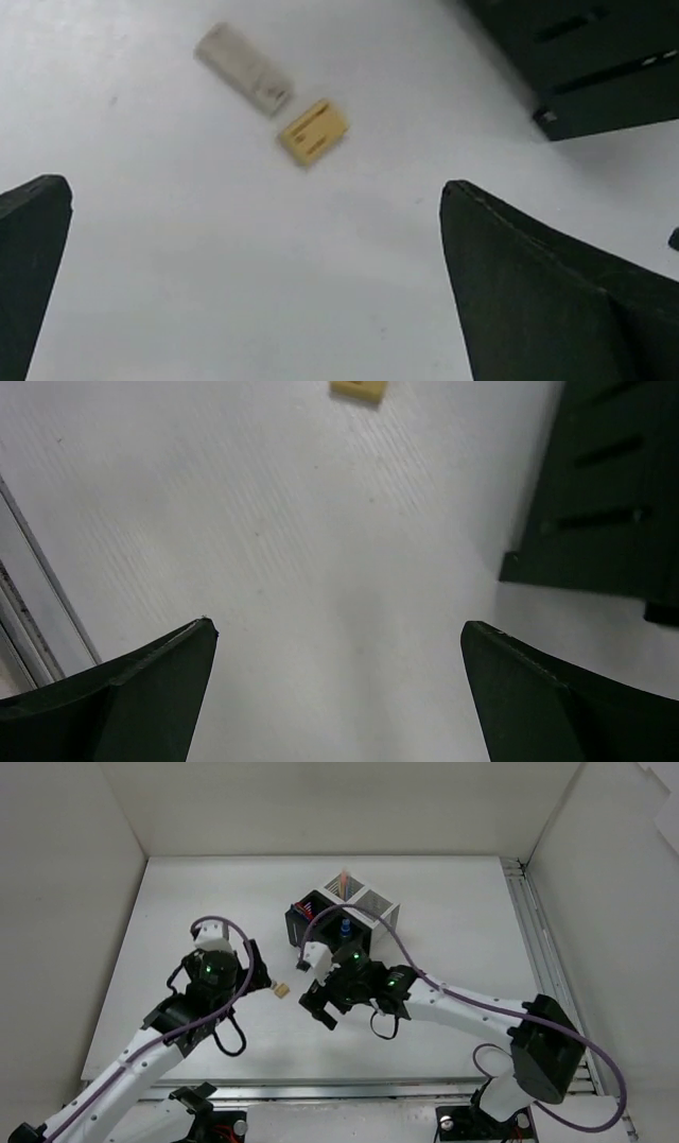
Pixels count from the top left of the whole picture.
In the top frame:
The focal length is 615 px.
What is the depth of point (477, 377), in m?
0.12
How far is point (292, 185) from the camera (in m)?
0.34
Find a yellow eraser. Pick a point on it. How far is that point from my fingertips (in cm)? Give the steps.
Where the fingertips would meet: pixel (251, 190), depth: about 14.9 cm
Yellow eraser: pixel (312, 131), depth: about 33.2 cm
Ahead = object depth - fingertip depth = 33.2 - 14.9 = 18.3 cm
Right of the fingertips: about 2.6 cm
Down from the fingertips: about -1.1 cm
Straight-line distance = sqrt(ahead^2 + right^2 + down^2) = sqrt(18.3^2 + 2.6^2 + (-1.1)^2) = 18.5 cm
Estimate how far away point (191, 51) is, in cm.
33.6
